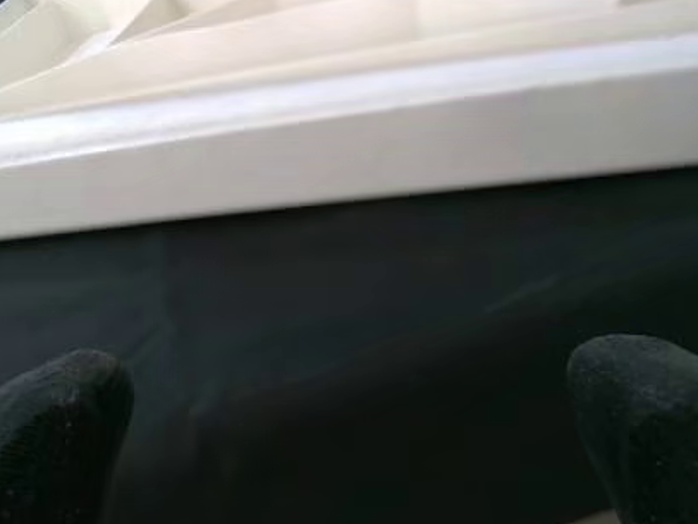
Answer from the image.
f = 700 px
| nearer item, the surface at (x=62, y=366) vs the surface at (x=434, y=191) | the surface at (x=62, y=366) |
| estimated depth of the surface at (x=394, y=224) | 10 inches |
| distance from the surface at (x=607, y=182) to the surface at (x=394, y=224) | 3 inches |
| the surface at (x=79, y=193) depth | 10 inches |
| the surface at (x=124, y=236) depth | 11 inches |
